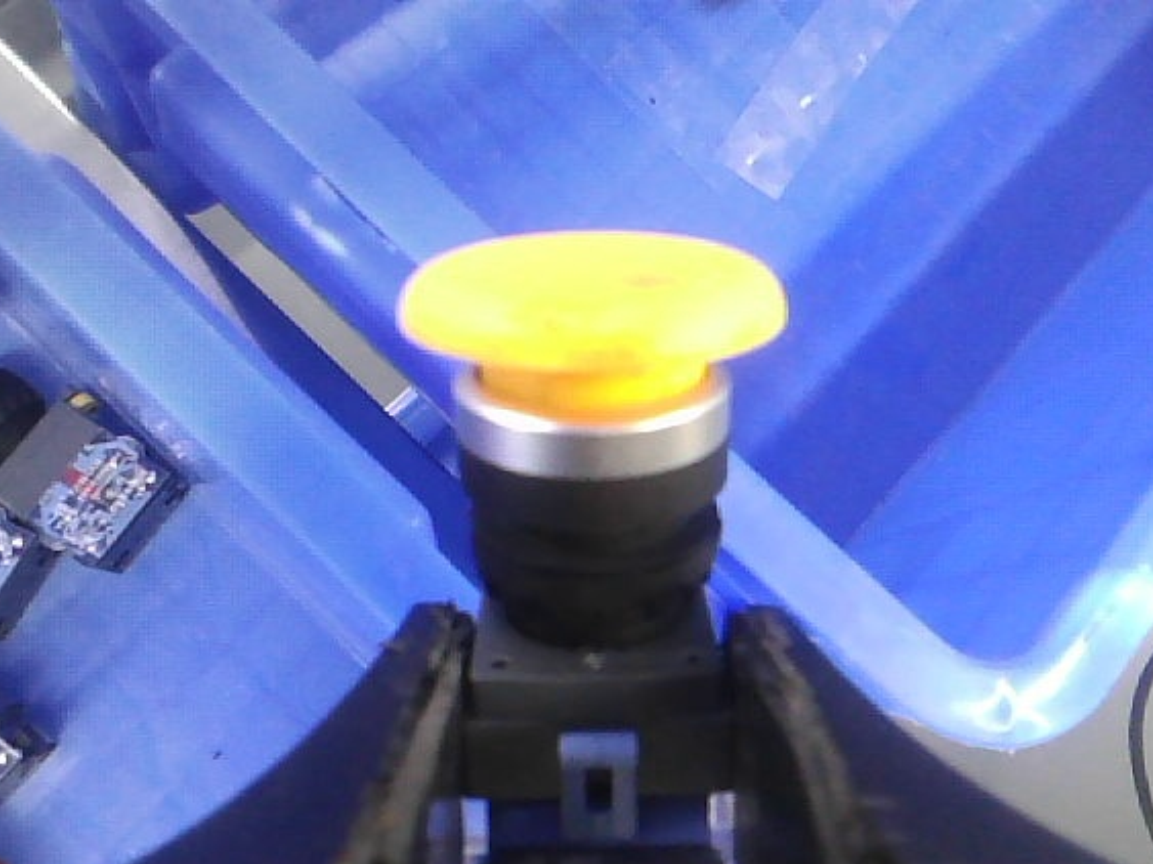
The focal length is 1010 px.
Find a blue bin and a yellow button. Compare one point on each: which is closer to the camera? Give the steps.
Blue bin: at (992, 193), depth ≈ 42.1 cm
Yellow button: at (582, 326), depth ≈ 9.8 cm
Depths: 9.8 < 42.1
Answer: yellow button
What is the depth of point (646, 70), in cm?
40.8
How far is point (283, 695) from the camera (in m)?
0.319
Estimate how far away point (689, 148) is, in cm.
40.2
